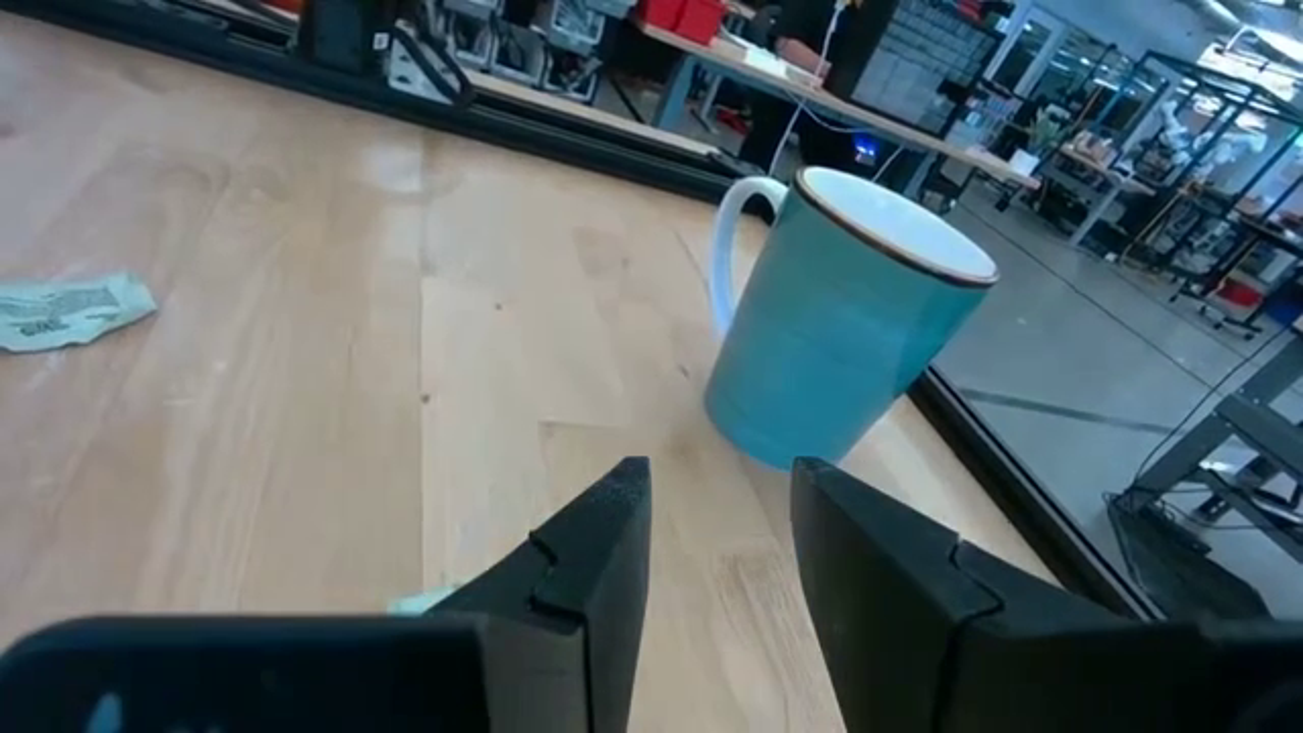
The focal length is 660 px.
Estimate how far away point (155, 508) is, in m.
0.185
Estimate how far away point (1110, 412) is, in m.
2.967
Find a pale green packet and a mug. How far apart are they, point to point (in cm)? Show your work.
Pale green packet: pixel (55, 314), depth ≈ 22.3 cm
Mug: pixel (870, 282), depth ≈ 25.0 cm
Difference across the image ≈ 28.7 cm
Depth difference = 25.0 - 22.3 = 2.7 cm
Distance = √(difference across the image² + depth difference²) = √(28.7² + 2.7²) = 28.8 cm
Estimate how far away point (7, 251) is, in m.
0.239
